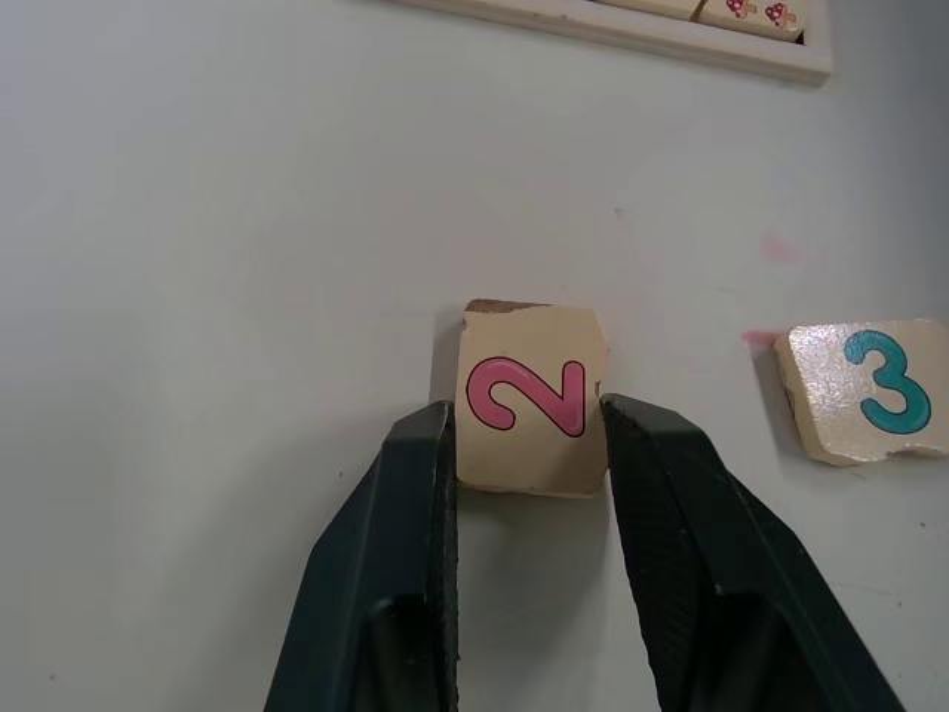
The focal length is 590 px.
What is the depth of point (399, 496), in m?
0.07
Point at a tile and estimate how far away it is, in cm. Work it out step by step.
Position in the image: (531, 359)
Opposite edges: (530, 492), (532, 304)
Apparent span = √((532 − 530)² + (492 − 304)²) = 188 px
Actual span ≈ 3.3 cm
Depth = focal length × actual span ÷ apparent span = 590 × 3.3 ÷ 188 = 10.4 cm
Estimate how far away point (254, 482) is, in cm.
9.5
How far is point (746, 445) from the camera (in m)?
0.11
